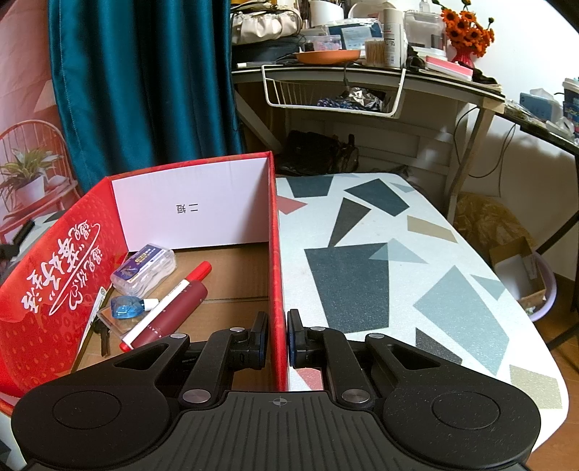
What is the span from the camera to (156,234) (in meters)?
0.349

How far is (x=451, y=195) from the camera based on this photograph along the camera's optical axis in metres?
0.840

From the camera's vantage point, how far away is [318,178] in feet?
1.884

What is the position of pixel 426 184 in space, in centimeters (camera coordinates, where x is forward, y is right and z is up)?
(106.5, 66.4, 30.3)

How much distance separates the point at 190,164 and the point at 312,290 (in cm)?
21.1

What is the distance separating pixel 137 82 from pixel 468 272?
71.0 centimetres

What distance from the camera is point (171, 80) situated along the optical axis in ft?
1.560

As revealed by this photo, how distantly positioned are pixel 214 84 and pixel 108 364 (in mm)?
700

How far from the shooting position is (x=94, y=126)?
18.43 inches

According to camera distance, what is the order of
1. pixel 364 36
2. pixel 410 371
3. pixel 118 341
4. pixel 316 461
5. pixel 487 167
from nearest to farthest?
pixel 316 461
pixel 410 371
pixel 118 341
pixel 364 36
pixel 487 167

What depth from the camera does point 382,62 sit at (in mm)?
480

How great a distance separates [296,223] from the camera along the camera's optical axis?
429 mm

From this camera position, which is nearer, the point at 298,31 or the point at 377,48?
the point at 377,48

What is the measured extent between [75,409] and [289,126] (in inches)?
50.40

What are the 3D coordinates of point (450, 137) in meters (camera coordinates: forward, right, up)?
(0.885, 0.708, 0.474)

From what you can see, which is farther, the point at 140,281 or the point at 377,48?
the point at 377,48

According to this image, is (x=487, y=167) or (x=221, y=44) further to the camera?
(x=487, y=167)

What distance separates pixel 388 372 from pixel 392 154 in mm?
1199

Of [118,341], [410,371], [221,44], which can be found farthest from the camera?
[221,44]

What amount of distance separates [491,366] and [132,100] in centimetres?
74.8

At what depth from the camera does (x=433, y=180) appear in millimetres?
1040

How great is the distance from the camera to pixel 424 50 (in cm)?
62.8

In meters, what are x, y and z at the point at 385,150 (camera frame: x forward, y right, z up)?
(1.071, 0.468, 0.447)
